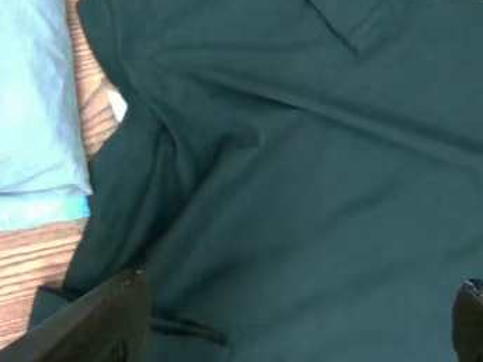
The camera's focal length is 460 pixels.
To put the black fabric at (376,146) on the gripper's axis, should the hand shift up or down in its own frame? It's down in the gripper's frame.
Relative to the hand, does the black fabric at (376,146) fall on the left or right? Right, I think.
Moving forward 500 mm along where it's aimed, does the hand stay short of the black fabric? Nope.
